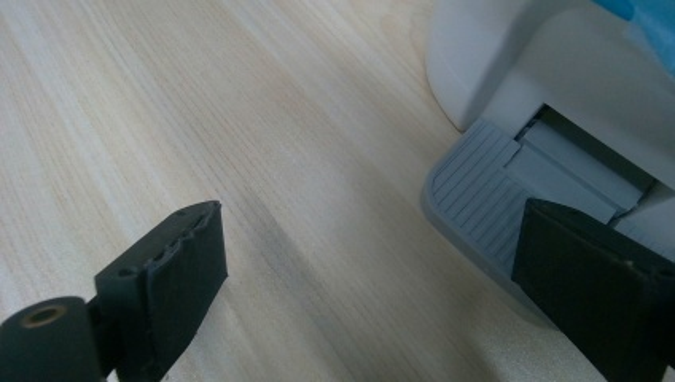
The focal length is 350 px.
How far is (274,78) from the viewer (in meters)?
0.146

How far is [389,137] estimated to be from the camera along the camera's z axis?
0.136 m

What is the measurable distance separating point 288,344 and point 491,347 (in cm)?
6.2

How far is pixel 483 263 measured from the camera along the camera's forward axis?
110 mm

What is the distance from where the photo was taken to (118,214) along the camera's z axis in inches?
4.65

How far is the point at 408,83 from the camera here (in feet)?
0.485

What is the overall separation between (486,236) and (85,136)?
5.82 inches

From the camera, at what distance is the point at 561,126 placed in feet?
0.384

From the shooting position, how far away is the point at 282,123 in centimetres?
13.7

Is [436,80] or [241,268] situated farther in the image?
[436,80]

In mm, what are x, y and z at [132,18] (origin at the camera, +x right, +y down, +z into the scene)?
(-93, -79, 156)

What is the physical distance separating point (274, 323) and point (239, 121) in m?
0.077

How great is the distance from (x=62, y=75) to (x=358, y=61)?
0.123 meters

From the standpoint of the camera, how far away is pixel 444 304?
11.1cm

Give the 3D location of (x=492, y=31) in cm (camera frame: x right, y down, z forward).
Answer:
(4.4, -4.5, 9.8)

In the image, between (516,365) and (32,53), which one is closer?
(516,365)

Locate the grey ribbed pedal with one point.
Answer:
(486, 198)

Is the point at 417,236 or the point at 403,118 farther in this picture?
the point at 403,118
